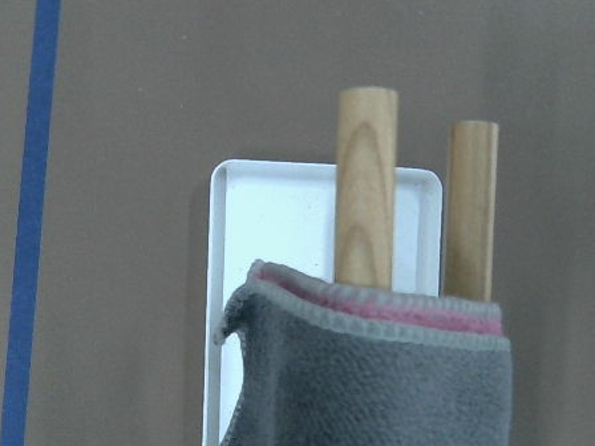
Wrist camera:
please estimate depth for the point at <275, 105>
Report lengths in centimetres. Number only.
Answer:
28.3
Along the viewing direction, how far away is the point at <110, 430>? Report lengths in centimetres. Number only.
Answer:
26.4
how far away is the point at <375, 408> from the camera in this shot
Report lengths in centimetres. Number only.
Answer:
14.2
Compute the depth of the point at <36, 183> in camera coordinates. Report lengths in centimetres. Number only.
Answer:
26.5
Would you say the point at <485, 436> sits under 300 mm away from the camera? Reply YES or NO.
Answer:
YES
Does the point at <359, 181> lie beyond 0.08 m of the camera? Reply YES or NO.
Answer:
YES
